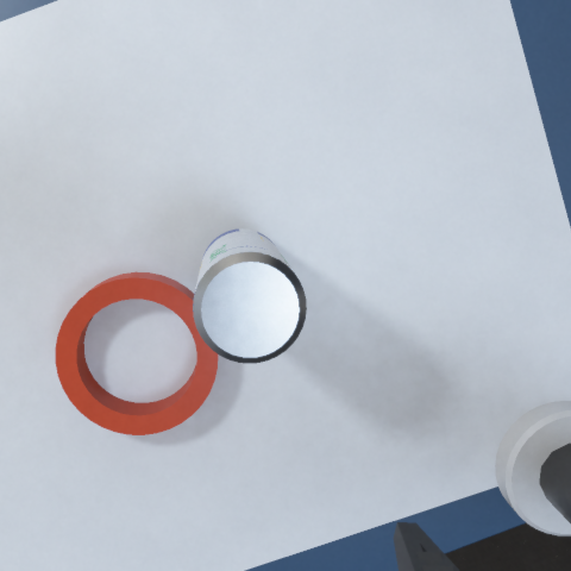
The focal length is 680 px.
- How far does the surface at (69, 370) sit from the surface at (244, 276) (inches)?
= 7
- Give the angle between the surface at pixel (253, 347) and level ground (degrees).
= 0
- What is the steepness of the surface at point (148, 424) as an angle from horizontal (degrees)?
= 0
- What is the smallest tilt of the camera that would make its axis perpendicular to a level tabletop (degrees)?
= 11
